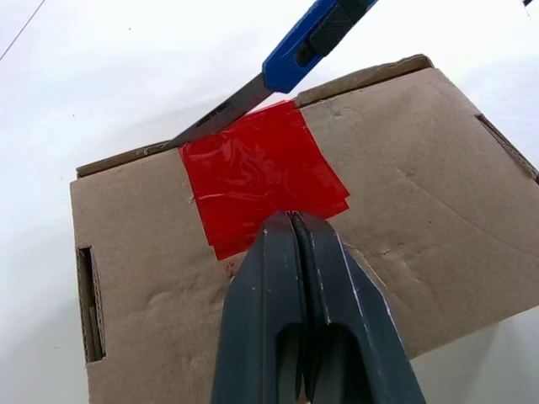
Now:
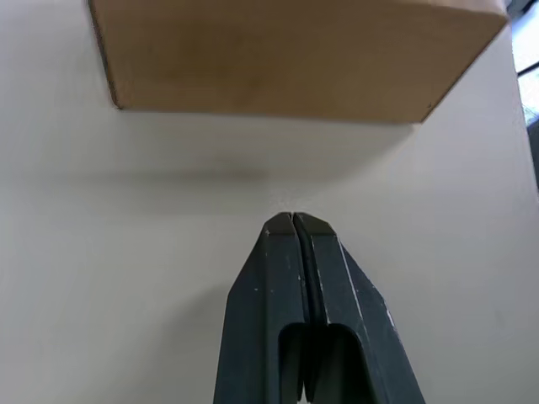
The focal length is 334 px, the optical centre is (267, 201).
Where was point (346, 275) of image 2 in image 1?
on the gripper
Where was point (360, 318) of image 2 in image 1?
on the gripper
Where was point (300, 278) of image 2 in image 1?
on the gripper
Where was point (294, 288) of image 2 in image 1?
on the gripper
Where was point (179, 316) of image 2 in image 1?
out of view
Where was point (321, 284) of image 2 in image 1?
on the gripper
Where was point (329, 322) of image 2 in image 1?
on the gripper
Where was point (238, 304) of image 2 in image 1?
on the gripper
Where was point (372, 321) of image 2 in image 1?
on the gripper
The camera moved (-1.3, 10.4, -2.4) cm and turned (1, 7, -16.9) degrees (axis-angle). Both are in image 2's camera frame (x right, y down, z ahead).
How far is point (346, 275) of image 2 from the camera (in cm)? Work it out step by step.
Match in image 1: it moves with the camera, so can't triangulate
Estimated depth ≈ 6.5 cm
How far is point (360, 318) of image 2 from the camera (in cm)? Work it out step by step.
Match in image 1: it moves with the camera, so can't triangulate
Estimated depth ≈ 5.8 cm
